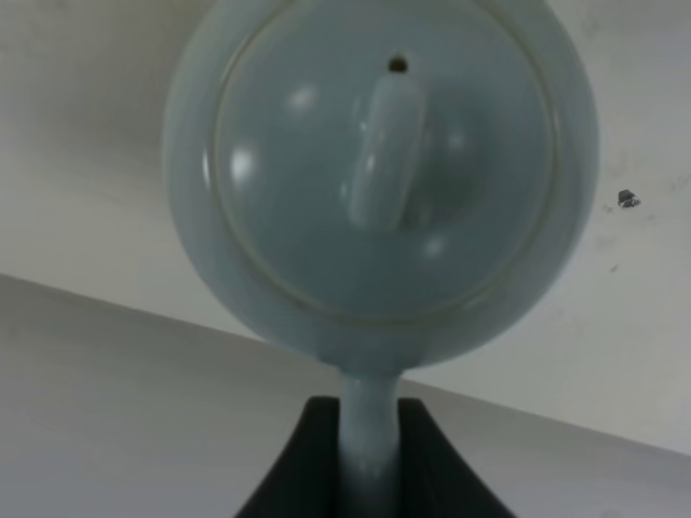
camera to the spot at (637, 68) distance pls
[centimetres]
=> 22.9 cm
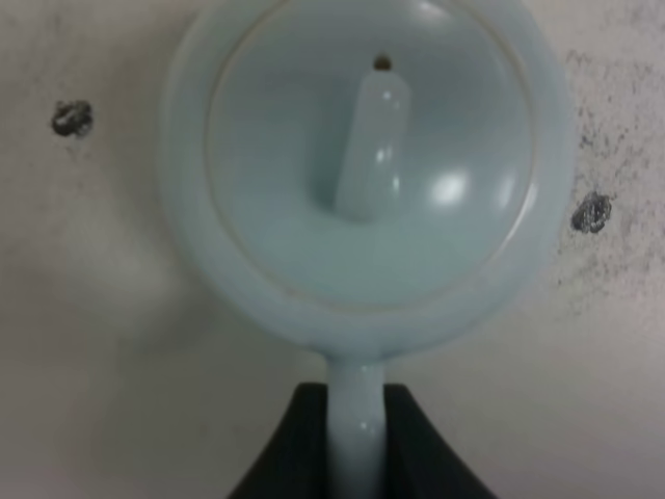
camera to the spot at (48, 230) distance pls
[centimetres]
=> 17.8 cm
